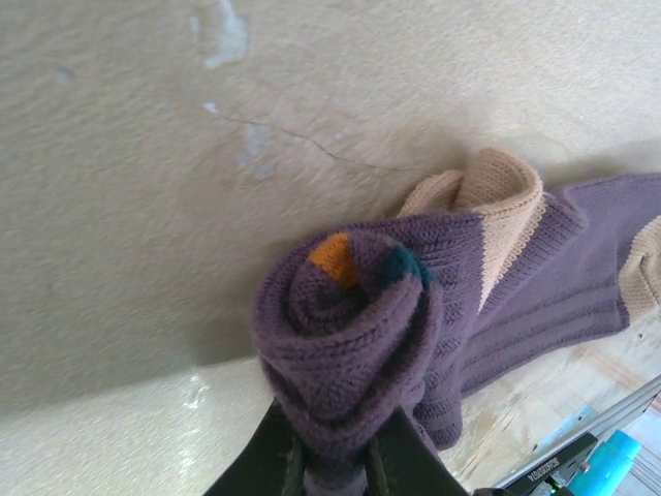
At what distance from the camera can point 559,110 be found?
118mm

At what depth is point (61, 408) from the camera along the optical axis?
0.259 feet

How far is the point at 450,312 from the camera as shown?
96 millimetres

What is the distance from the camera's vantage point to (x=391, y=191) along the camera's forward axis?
0.098 m

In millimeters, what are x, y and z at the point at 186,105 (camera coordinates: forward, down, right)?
(65, -23, -23)

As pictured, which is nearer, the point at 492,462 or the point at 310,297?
the point at 310,297

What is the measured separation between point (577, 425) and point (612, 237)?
0.918 ft

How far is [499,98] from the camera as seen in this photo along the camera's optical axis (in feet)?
0.336

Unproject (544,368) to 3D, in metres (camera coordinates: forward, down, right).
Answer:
(0.227, 0.070, 0.124)

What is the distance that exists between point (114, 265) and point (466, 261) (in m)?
0.072

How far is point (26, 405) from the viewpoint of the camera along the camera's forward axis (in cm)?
7.5

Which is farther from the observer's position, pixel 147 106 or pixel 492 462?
pixel 492 462

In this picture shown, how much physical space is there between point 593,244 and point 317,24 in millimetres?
142

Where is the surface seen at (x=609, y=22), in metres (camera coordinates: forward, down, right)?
(0.111, -0.062, 0.079)

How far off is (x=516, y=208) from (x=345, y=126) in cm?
4.1

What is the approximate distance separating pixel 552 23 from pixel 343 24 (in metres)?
0.062

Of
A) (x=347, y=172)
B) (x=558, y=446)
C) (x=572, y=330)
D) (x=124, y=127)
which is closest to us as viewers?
(x=124, y=127)

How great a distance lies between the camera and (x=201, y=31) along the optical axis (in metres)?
0.061

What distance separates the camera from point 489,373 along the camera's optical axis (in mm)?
155

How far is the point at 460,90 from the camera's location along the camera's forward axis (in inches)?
3.70

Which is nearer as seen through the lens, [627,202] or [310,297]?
[310,297]

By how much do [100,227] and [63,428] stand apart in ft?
0.150

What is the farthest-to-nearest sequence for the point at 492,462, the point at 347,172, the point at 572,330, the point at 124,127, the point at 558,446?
the point at 558,446, the point at 492,462, the point at 572,330, the point at 347,172, the point at 124,127
